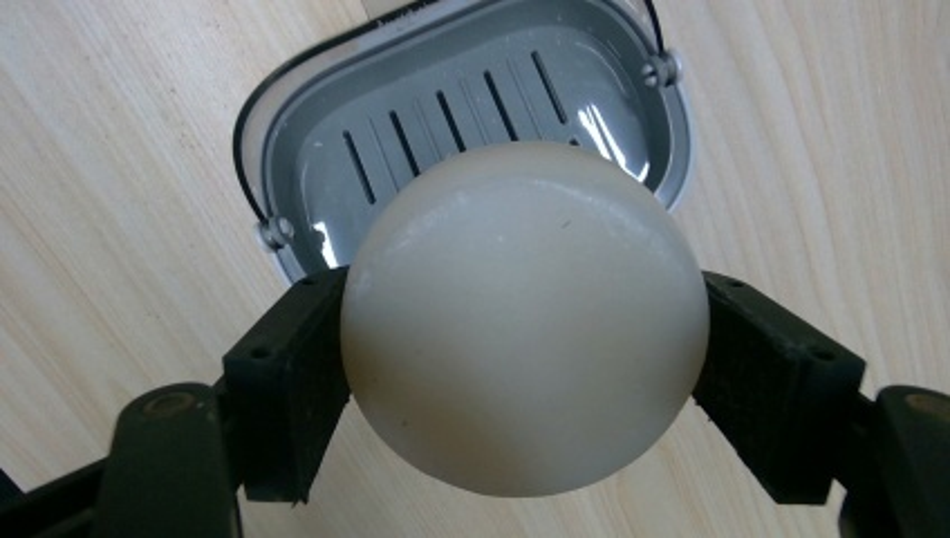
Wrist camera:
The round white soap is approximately 6.1 cm in width.
